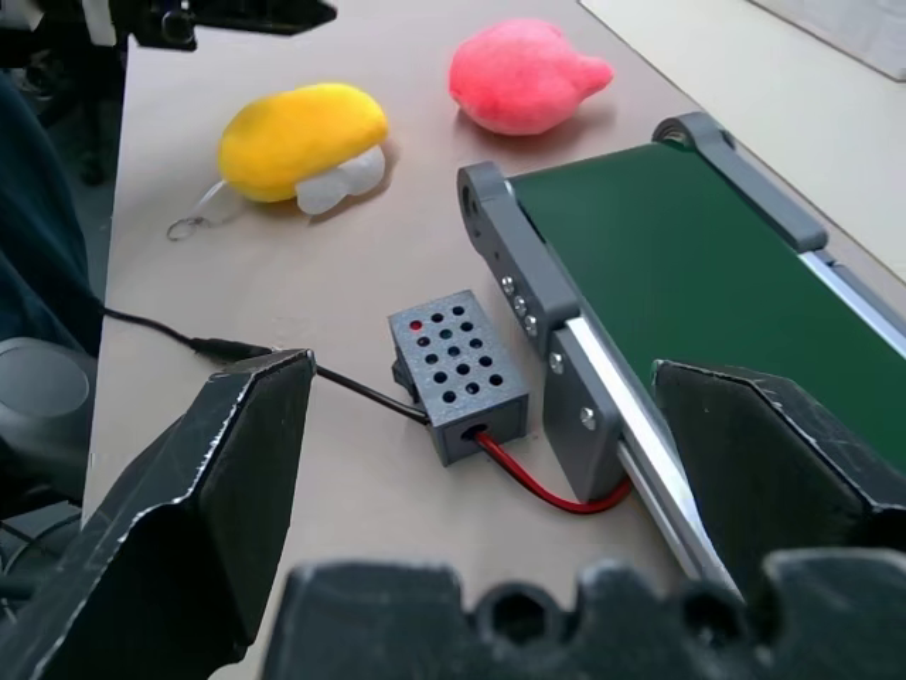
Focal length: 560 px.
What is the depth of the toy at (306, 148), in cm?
32.2
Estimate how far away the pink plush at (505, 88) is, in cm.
34.7
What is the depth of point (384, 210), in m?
0.342
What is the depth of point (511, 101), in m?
0.337
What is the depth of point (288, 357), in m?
0.091
